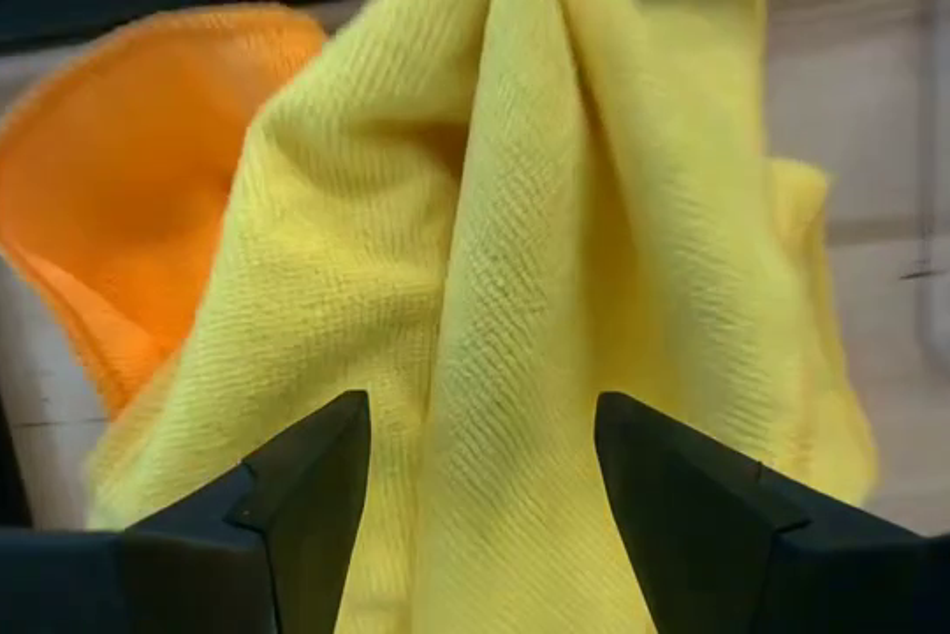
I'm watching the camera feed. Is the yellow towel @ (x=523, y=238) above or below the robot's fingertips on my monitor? Above
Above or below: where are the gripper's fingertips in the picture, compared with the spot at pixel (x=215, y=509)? Above
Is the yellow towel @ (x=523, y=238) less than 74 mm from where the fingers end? Yes
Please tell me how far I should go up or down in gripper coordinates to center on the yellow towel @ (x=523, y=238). Up by 30 mm
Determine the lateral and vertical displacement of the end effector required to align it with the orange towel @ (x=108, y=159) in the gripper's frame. Left by 91 mm / up by 45 mm
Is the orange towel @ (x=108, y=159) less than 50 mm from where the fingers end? No
